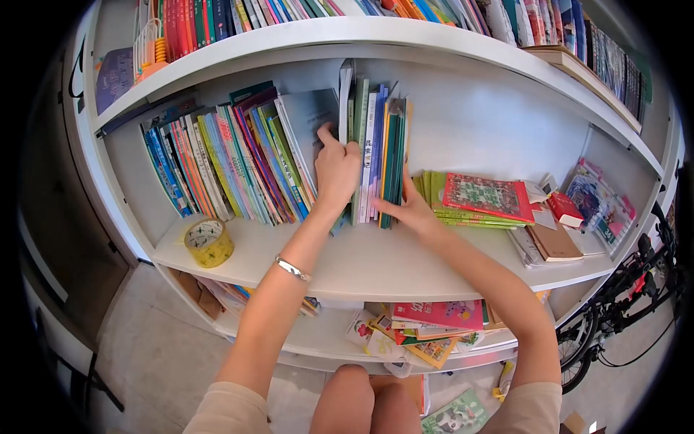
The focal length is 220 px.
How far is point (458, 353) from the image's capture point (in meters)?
0.476

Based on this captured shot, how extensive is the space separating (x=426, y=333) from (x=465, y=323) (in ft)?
0.299

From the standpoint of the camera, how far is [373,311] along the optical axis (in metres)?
0.584

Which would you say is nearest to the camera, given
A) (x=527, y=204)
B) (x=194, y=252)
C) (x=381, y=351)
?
(x=194, y=252)

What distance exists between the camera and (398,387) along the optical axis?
2.065ft

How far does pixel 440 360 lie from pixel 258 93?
71.5cm

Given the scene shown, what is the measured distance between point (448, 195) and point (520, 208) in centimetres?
16.9

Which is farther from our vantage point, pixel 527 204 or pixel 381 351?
pixel 381 351

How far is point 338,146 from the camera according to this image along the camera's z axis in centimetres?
30.1

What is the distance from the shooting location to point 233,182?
37.9cm

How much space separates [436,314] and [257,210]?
0.423 meters

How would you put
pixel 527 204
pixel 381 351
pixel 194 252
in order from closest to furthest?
pixel 194 252
pixel 527 204
pixel 381 351

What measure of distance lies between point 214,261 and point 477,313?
21.50 inches

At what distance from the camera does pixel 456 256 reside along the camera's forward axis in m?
0.311

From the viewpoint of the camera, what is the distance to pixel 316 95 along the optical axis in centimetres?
36.2

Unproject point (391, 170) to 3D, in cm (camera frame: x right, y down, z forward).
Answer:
(5.5, -7.4, 33.4)

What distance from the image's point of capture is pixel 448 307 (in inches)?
16.94

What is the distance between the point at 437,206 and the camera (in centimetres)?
41.4

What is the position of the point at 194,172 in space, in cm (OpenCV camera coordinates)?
(-32.9, -9.4, 35.9)

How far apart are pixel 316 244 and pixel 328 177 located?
0.295 ft

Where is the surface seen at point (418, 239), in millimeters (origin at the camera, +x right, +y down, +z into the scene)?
(103, 34, 356)

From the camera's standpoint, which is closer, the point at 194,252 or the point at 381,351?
the point at 194,252
